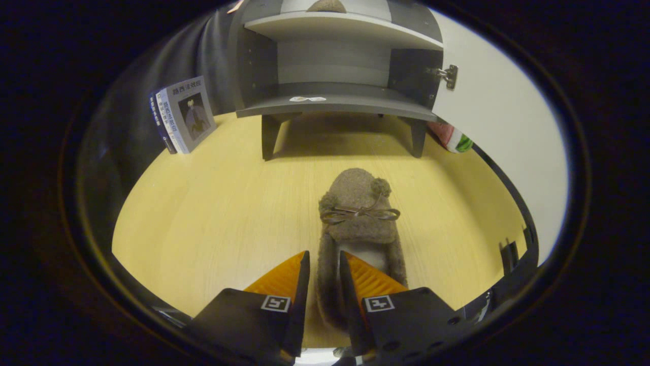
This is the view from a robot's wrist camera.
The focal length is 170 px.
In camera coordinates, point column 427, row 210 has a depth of 0.231 metres.
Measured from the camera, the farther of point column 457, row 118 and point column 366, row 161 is point column 366, row 161.
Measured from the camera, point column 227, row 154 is 0.316 metres away.
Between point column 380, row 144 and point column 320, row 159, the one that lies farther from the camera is point column 380, row 144.
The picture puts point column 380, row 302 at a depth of 0.064 metres.
